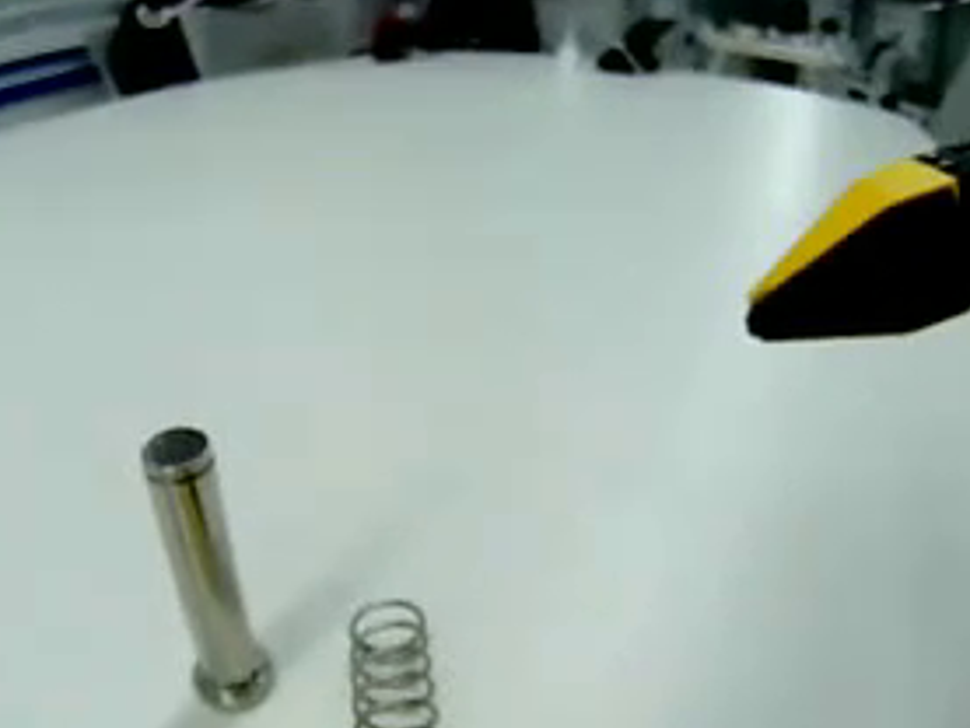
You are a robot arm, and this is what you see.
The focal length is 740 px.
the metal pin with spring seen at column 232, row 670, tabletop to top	0.06 meters
